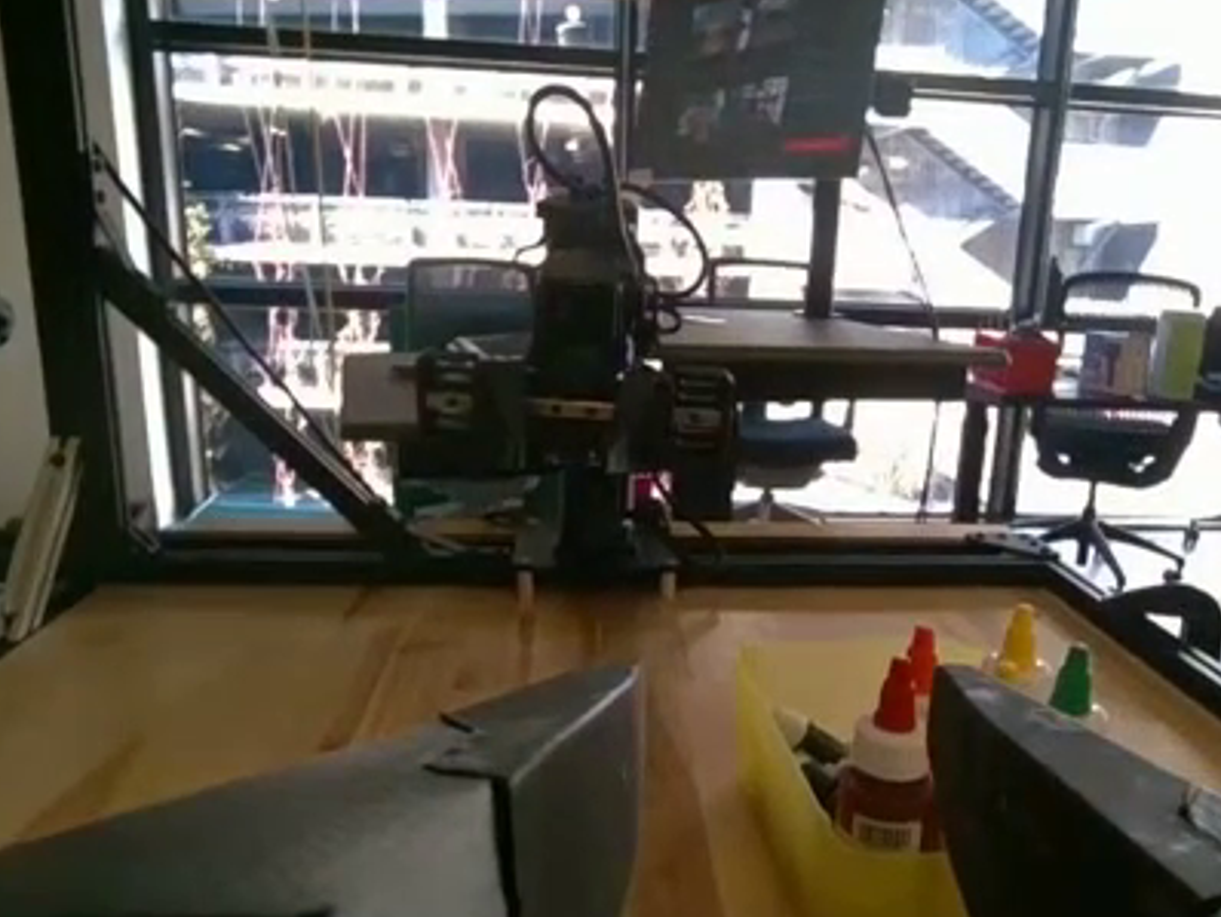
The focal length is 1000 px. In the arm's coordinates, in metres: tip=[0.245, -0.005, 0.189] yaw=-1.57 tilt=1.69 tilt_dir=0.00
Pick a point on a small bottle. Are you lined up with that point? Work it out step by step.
Small bottle: pixel (888, 820)
Going straight down, the gripper lands: below the image
Gap right in the image ≈ 0.054 m
Gap up in the image ≈ 0.202 m
Image right, in the arm's axes = (cos(yaw), sin(yaw)) = (cos(-1.57), sin(-1.57)) = (0.001, -1.000)
Image up, in the arm's axes = (-sin(yaw), cos(yaw)) = (1.000, 0.001)
Move = gap right * image right + gap up * image up = 0.054 * (0.001, -1.000) + 0.202 * (1.000, 0.001) = (0.202, -0.054) m
New position = tip + move = (0.245, -0.005) + (0.202, -0.054) = (0.447, -0.059) m
Distance to move = sqrt(0.202^2 + (-0.054)^2) = 0.209 m
Lined up (within 0.02 m)? 0.209 >= 0.02, so no
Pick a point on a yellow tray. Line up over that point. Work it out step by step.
Yellow tray: pixel (882, 909)
Going straight down, the gripper lands: below the image
Gap right in the image ≈ 0.053 m
Gap up in the image ≈ 0.193 m
Image right, in the arm's axes = (cos(yaw), sin(yaw)) = (cos(-1.57), sin(-1.57)) = (0.001, -1.000)
Image up, in the arm's axes = (-sin(yaw), cos(yaw)) = (1.000, 0.001)
Move = gap right * image right + gap up * image up = 0.053 * (0.001, -1.000) + 0.193 * (1.000, 0.001) = (0.193, -0.053) m
New position = tip + move = (0.245, -0.005) + (0.193, -0.053) = (0.438, -0.058) m
Distance to move = sqrt(0.193^2 + (-0.053)^2) = 0.200 m
Lined up before the move (within 0.02 m)? 0.200 >= 0.02, so no
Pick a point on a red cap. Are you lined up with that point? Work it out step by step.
Red cap: pixel (894, 716)
Going straight down, the gripper lands: below the image
Gap right in the image ≈ 0.056 m
Gap up in the image ≈ 0.213 m
Image right, in the arm's axes = (cos(yaw), sin(yaw)) = (cos(-1.57), sin(-1.57)) = (0.001, -1.000)
Image up, in the arm's axes = (-sin(yaw), cos(yaw)) = (1.000, 0.001)
Move = gap right * image right + gap up * image up = 0.056 * (0.001, -1.000) + 0.213 * (1.000, 0.001) = (0.213, -0.056) m
New position = tip + move = (0.245, -0.005) + (0.213, -0.056) = (0.458, -0.061) m
Distance to move = sqrt(0.213^2 + (-0.056)^2) = 0.220 m
Lined up (within 0.02 m)? 0.220 >= 0.02, so no
